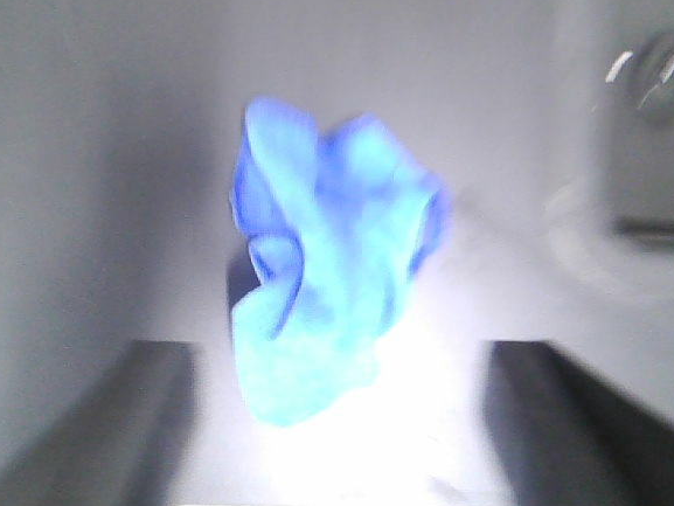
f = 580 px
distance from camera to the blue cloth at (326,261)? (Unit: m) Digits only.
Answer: 0.277
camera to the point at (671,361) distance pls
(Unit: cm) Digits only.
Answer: 31.4
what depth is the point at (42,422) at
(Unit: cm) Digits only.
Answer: 28.4
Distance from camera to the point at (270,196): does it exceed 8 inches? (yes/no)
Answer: yes
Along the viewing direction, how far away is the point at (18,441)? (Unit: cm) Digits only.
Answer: 28.2
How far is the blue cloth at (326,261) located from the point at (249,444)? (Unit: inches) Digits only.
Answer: 4.0
